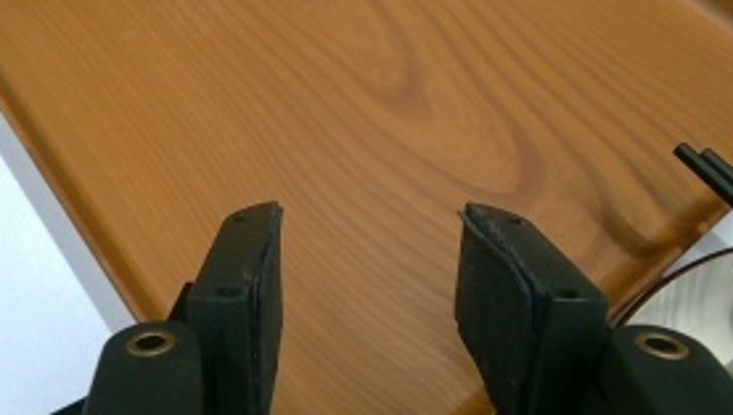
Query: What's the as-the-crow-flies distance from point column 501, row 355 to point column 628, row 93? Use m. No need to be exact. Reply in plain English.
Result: It's about 0.17 meters.
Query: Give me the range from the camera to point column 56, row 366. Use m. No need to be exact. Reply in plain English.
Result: Depth: 0.15 meters.
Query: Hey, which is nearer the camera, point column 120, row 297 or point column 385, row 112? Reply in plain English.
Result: Point column 120, row 297 is in front.
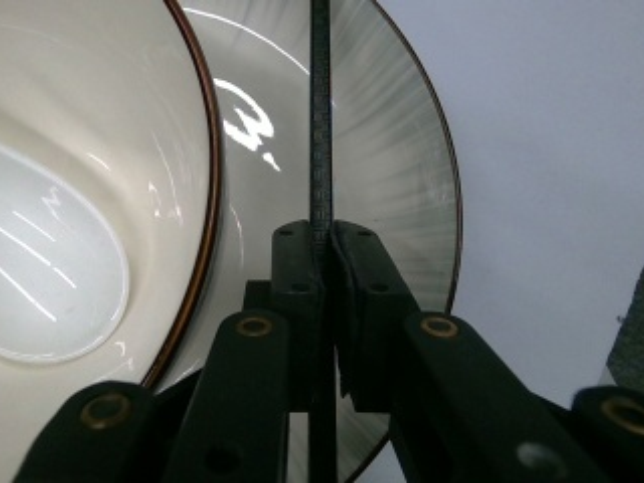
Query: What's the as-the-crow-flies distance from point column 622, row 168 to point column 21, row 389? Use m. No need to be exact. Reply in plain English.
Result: It's about 0.20 meters.
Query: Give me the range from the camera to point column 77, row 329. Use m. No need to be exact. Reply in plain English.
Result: Depth: 0.10 meters.
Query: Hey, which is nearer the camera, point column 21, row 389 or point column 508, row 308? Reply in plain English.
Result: Point column 21, row 389 is in front.
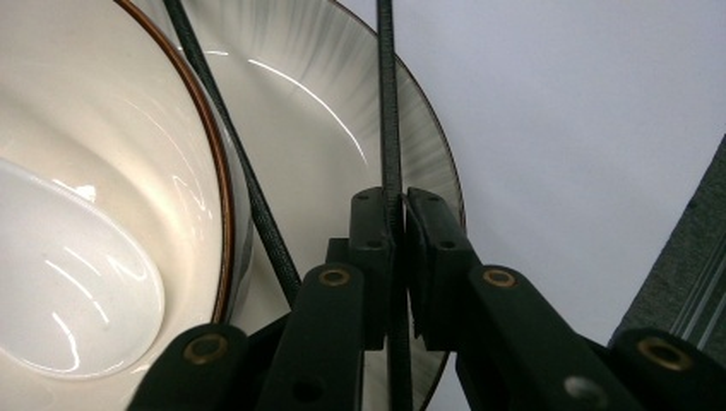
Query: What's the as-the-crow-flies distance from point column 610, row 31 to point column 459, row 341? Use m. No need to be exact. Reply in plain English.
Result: It's about 0.16 meters.
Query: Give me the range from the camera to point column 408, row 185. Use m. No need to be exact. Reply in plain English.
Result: Depth: 0.10 meters.
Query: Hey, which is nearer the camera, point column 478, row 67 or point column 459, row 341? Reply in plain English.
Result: Point column 459, row 341 is in front.
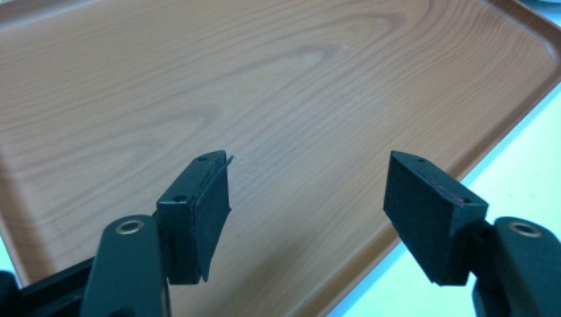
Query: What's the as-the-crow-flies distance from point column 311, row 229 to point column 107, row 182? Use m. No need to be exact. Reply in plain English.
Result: It's about 0.11 meters.
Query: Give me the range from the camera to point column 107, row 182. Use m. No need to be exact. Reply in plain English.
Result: Depth: 0.15 meters.
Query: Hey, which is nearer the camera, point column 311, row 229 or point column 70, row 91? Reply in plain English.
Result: Point column 311, row 229 is in front.
